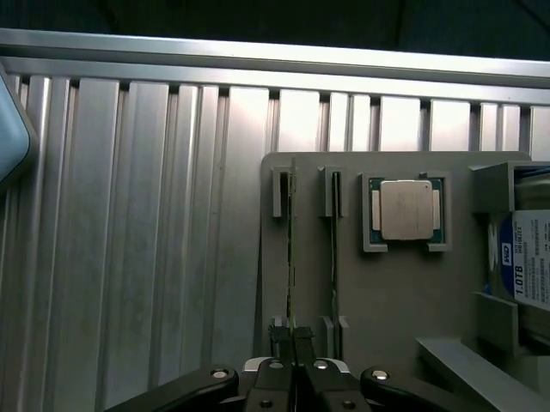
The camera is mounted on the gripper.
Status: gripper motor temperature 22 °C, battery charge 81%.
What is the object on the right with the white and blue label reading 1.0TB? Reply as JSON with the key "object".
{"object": "hard drive"}
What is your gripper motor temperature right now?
22 °C
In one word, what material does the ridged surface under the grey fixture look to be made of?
Metal
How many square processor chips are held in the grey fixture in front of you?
Just one
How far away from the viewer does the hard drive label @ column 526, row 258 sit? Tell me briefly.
0.210 m.
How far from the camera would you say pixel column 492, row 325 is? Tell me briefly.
Pixel column 492, row 325 sits about 0.234 m away.
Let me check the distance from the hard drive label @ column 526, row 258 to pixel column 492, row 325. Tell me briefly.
My estimate is 0.056 m.
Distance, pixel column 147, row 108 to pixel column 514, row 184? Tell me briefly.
Around 0.270 m, point to point.
